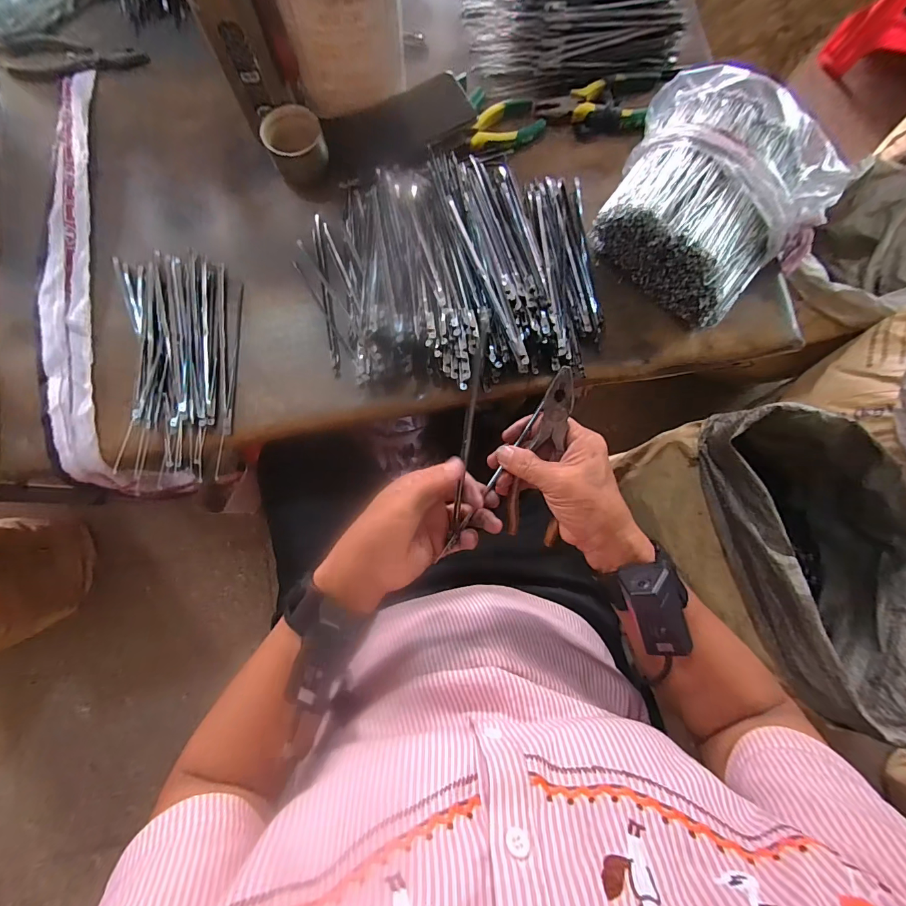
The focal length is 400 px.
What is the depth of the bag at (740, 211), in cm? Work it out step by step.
Edges: (788, 90), (610, 267)
True span: about 27.0 cm
Span in pixels = sqrt((788 - 610)^2 + (267 - 90)^2) = 251 px
Depth = focal length * true span / span in pixels = 400 * 27.0 / 251 = 43.0 cm
